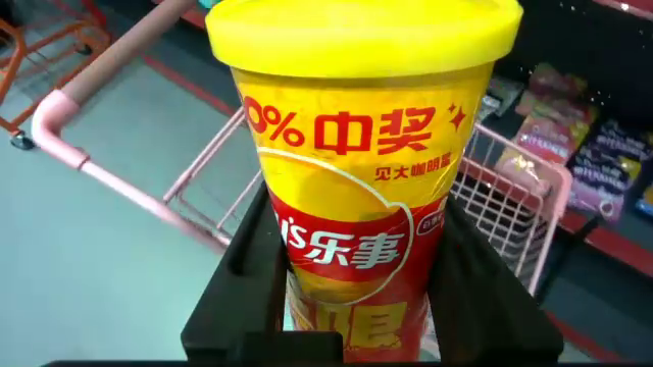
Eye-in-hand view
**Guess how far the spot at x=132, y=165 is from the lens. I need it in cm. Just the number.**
144.3

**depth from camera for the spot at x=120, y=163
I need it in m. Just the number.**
1.451

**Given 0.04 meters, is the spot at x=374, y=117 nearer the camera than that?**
Nope

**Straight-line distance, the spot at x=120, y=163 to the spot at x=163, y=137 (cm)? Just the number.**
21.1

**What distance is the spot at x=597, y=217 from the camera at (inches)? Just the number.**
25.2

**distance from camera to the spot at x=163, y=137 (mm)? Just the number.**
1488

